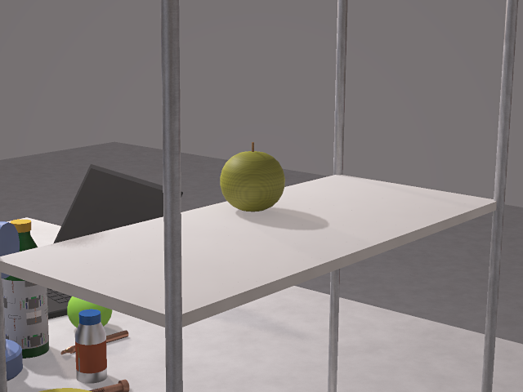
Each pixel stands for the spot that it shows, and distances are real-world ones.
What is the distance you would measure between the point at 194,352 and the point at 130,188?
471mm

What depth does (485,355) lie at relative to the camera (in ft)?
3.56

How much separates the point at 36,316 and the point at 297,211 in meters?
0.57

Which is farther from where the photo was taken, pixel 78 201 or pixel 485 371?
pixel 78 201

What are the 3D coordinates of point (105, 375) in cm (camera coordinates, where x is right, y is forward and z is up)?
(-22.0, 132.8, -25.4)

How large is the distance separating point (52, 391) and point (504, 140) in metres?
0.63

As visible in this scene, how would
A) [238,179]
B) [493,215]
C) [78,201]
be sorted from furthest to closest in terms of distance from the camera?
[78,201]
[493,215]
[238,179]

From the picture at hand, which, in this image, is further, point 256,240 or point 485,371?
point 485,371

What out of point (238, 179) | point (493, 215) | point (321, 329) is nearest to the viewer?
point (238, 179)

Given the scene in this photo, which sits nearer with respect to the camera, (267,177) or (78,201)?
(267,177)

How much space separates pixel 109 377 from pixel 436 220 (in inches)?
23.37

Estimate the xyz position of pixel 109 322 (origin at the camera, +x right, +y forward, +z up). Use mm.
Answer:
(-251, 1553, -209)

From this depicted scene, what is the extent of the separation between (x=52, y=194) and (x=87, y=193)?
390.8 cm

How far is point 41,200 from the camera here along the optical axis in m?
5.54

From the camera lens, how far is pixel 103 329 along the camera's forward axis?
1.32 metres

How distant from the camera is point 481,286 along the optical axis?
401.9cm

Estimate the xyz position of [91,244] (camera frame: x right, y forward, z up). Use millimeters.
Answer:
(-155, 855, -44)

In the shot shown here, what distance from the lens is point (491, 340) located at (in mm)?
1079

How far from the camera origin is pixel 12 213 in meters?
5.22

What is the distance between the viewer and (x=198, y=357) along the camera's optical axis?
141.0cm

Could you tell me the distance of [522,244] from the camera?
4.68 m

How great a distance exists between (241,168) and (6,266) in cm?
26.7

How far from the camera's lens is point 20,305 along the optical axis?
1.38 m
